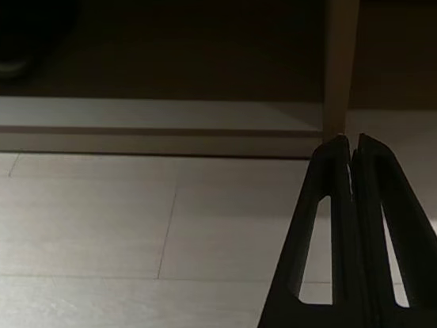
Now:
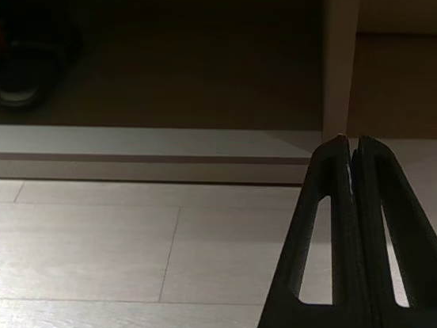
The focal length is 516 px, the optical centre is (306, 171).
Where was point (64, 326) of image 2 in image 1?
[62, 302]
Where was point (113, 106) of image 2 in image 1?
[108, 77]
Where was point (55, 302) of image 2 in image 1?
[52, 278]
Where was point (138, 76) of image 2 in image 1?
[134, 45]
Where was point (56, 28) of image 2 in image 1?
out of view
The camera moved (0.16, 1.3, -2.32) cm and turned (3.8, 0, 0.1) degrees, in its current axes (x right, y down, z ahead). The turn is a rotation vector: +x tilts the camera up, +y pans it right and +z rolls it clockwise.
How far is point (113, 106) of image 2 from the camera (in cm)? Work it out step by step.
Same point in image 1: (108, 77)
Lens distortion: small
With the camera's turn undone = (108, 77) rotated by (-3.8, 0, -0.1) degrees = (110, 112)
Shift in y = 112 - 106 = 6 px, too small to triangulate
Depth ≈ 100.7 cm
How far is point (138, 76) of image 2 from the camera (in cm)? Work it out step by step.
Same point in image 1: (134, 45)
Lens distortion: small
With the camera's turn undone = (134, 45) rotated by (-3.8, 0, -0.1) degrees = (136, 81)
Shift in y = 81 - 76 = 5 px, too small to triangulate
Depth ≈ 107.0 cm
